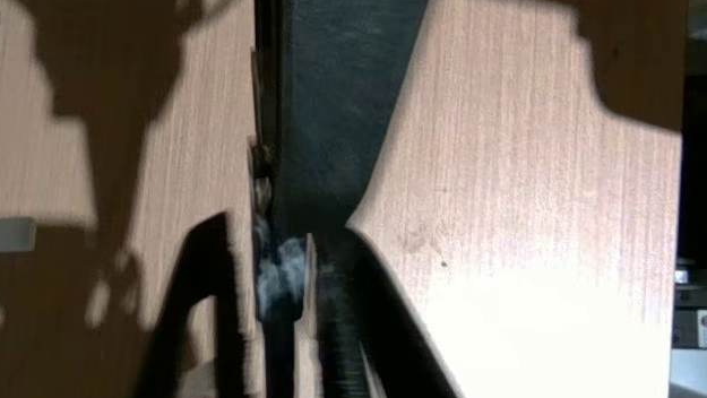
what is distance of pixel column 3, row 372 to the camera
[a] 292 cm [b] 74 cm [c] 147 cm [d] 37 cm
d

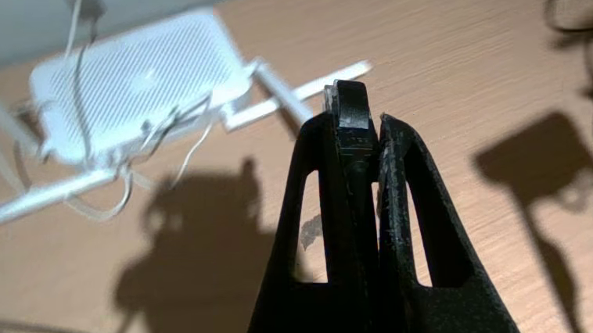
what is distance of pixel column 101, row 264 to the camera
[a] 69 cm [b] 47 cm
b

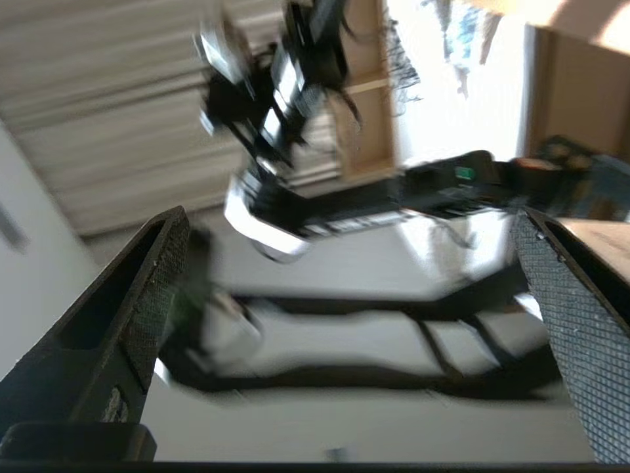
what is distance of pixel column 317, row 429 to the camera
[a] 289 cm [b] 167 cm [c] 501 cm
b

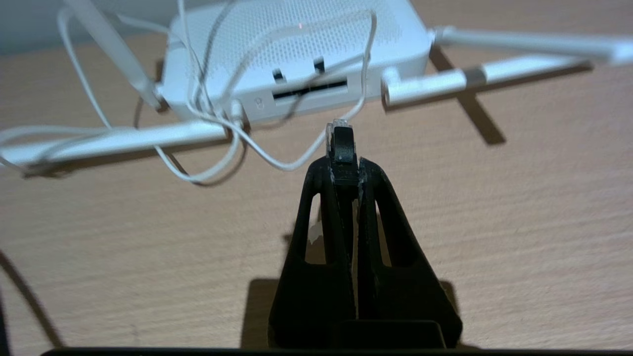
what is distance of pixel column 250, row 170 to the camera
[a] 23 cm [b] 44 cm [c] 11 cm
a

